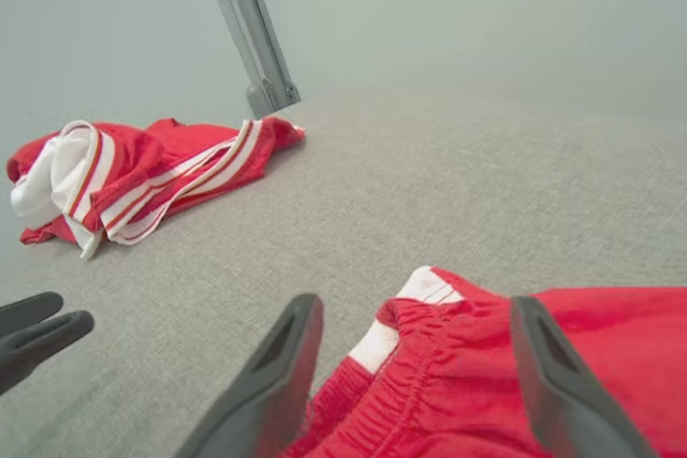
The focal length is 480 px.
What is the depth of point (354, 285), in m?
0.25
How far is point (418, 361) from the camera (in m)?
0.16
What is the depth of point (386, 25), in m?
0.80
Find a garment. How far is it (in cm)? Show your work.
Pixel: (104, 177)
Opposite edges: (14, 209), (295, 126)
Apparent size = sqrt((295 - 14)^2 + (209 - 126)^2) = 293 px
Actual size: about 22.0 cm
Depth = focal length * actual size / apparent size = 480 * 22.0 / 293 = 36.0 cm
